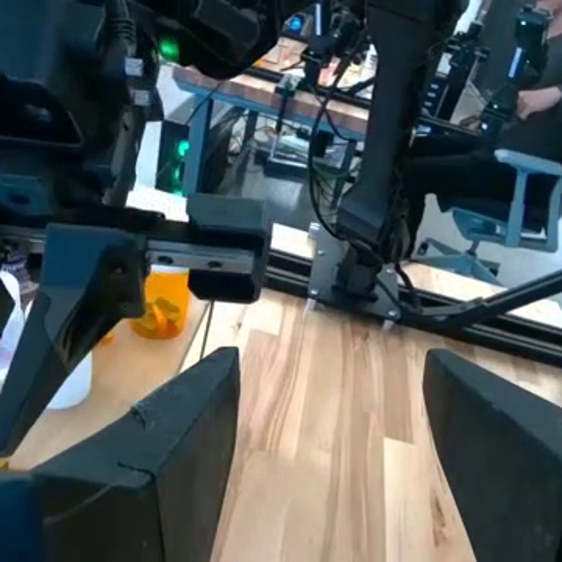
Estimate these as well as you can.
Looking down the gripper's axis, the fingertips are behind the yellow bottle at (169, 295) by 0.221 m.
In this image, the yellow bottle at (169, 295) sits on the gripper's left.
